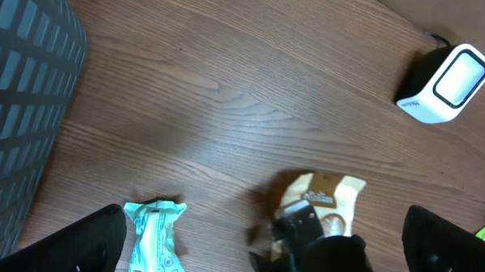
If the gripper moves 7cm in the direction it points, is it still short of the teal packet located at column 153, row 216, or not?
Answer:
yes
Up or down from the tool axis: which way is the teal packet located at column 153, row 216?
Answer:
down
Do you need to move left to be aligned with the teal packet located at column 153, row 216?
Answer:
yes
